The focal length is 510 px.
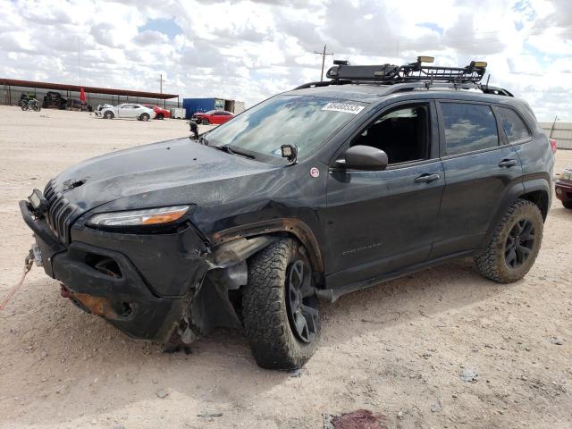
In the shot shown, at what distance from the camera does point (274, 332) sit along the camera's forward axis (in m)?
3.08

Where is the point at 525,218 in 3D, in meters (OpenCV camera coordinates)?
(2.32, 0.04, 4.92)

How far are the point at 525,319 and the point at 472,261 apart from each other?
919 millimetres

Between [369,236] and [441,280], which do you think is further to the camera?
[441,280]

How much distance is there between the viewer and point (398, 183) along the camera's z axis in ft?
12.4

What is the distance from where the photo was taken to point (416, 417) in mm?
2928

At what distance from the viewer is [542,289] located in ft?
16.3

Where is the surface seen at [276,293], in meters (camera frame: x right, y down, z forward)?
(-0.06, 0.48, 3.07)

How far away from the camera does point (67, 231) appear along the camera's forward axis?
2.89 meters

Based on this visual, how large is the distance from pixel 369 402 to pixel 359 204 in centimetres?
130

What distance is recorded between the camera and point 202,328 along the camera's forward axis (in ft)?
10.3

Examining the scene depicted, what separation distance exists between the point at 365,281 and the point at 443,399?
102 cm

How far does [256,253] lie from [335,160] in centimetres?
87

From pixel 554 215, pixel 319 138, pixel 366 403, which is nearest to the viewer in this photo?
pixel 366 403

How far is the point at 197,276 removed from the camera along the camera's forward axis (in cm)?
282

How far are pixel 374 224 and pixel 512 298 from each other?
6.30 feet

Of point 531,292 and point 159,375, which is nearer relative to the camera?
point 159,375

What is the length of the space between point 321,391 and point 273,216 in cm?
111

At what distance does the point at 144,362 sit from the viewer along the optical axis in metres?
3.28

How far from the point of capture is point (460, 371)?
344 centimetres

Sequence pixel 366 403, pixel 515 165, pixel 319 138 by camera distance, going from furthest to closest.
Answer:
pixel 515 165
pixel 319 138
pixel 366 403

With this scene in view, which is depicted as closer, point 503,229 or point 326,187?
point 326,187

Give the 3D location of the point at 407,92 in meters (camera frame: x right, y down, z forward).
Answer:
(0.97, -0.97, 4.06)
